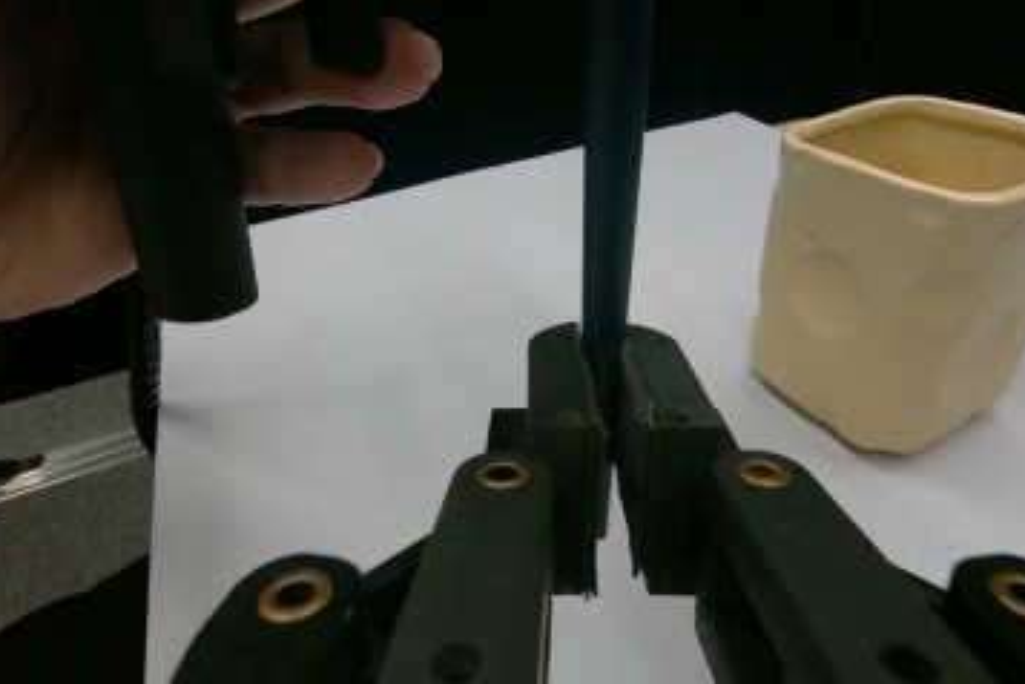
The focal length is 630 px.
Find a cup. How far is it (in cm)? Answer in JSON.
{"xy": [937, 191], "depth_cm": 17.5}
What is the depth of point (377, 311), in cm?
35.2
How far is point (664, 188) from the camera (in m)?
0.461
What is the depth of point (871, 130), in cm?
24.4
